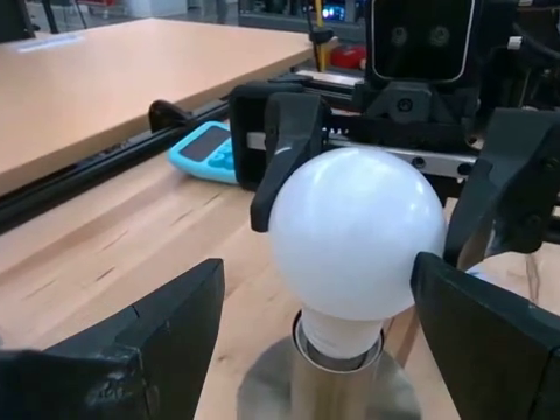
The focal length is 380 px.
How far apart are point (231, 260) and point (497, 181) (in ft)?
0.738

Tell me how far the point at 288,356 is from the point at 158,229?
0.180 meters

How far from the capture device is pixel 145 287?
0.291m

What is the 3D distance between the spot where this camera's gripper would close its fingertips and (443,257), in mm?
42

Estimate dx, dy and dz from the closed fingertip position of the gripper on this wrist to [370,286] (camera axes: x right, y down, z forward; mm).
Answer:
(15, 3, 4)

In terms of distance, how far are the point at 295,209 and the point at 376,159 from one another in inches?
1.27

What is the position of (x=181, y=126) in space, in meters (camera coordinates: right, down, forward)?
(-0.130, -0.110, 0.501)

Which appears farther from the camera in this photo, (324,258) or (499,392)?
(324,258)

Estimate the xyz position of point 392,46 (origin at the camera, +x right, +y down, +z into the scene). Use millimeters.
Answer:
(55, -80, 183)

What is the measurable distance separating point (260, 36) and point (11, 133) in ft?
2.329

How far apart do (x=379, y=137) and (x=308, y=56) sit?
0.793 meters

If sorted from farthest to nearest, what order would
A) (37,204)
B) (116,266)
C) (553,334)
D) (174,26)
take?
1. (174,26)
2. (37,204)
3. (116,266)
4. (553,334)

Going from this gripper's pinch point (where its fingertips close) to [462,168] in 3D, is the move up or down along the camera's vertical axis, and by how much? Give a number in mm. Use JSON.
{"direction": "up", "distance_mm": 38}

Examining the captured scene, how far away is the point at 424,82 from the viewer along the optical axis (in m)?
0.184

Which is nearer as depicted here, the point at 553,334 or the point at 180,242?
the point at 553,334

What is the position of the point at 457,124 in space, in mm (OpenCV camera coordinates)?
(83, -40, 175)

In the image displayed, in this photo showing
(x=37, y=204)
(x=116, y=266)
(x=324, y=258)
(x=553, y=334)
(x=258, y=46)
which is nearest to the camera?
(x=553, y=334)

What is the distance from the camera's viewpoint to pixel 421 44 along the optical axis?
0.178 metres

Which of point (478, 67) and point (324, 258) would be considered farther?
point (478, 67)

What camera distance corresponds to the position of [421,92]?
0.176 meters

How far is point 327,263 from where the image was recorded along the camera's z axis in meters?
0.114

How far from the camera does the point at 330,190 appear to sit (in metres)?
0.118

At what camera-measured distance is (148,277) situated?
0.301 metres

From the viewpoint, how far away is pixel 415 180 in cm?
12.1

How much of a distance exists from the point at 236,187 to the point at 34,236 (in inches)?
7.67

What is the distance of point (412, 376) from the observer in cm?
22.6

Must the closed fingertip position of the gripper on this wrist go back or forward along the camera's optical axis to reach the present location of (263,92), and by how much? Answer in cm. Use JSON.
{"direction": "forward", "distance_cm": 8.5}
